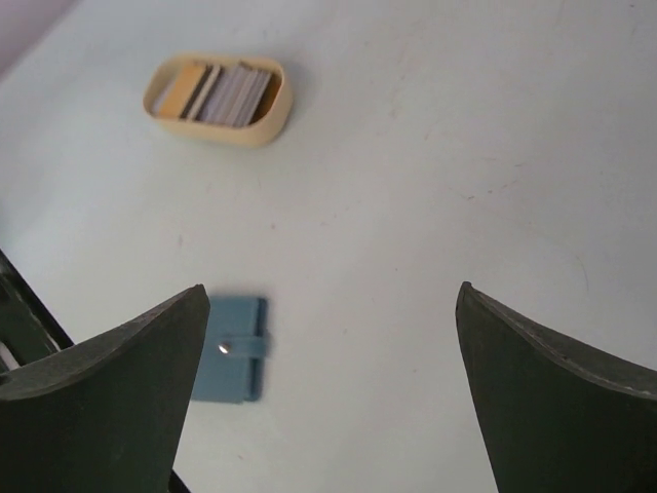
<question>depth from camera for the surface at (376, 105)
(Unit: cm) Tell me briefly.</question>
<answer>51.8 cm from the camera.</answer>
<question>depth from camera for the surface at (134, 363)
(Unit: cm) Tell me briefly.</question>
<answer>9.4 cm from the camera.</answer>
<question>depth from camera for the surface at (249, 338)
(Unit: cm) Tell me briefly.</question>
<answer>43.5 cm from the camera.</answer>
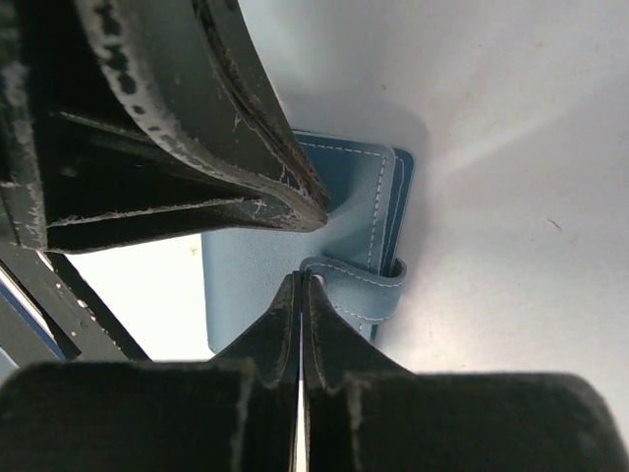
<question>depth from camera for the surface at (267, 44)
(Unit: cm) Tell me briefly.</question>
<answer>14.2 cm from the camera.</answer>
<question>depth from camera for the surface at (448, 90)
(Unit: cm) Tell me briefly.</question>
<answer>13.0 cm from the camera.</answer>
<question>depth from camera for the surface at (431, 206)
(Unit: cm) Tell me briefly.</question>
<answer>14.9 cm from the camera.</answer>
